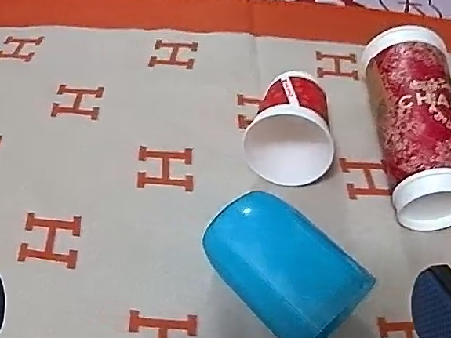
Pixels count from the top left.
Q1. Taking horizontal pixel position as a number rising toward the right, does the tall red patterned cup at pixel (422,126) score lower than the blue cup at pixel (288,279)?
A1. no

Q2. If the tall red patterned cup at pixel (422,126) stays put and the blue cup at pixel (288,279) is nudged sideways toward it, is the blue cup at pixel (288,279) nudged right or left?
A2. right

